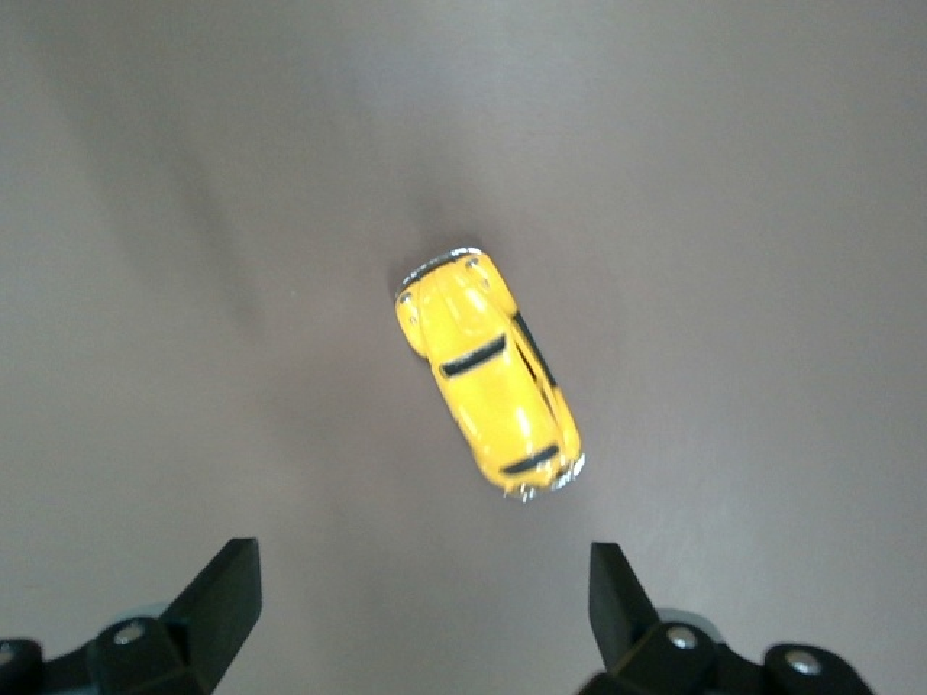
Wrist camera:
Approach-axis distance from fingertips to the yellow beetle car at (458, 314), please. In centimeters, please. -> approximately 6.2 cm
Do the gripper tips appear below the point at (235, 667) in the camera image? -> no
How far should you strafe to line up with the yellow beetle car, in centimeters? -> 0.8 cm right
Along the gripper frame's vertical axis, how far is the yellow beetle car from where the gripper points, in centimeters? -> 6.7 cm up
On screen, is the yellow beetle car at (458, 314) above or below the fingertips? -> above
